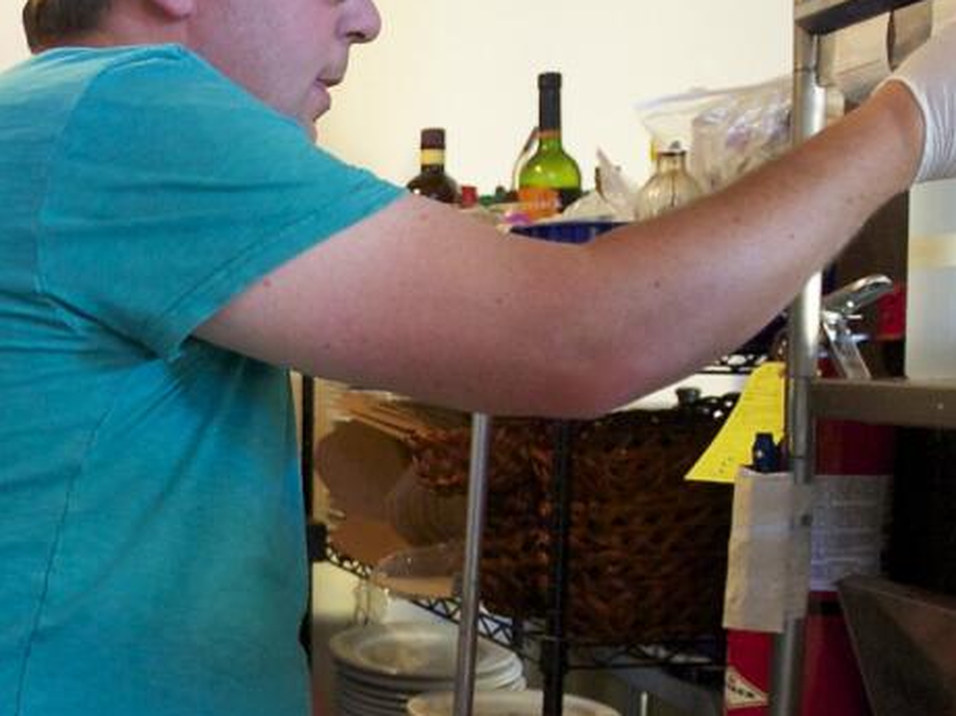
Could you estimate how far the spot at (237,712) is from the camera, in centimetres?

117.4 cm or so.

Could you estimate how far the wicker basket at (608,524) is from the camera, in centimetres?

166.0 cm or so.

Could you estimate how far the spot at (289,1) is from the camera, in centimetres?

124.7 cm or so.

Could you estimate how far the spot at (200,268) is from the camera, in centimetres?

106.2 cm or so.

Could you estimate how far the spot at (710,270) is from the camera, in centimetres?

107.0 cm or so.

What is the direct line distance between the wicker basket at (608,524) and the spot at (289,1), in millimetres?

About 600 mm.

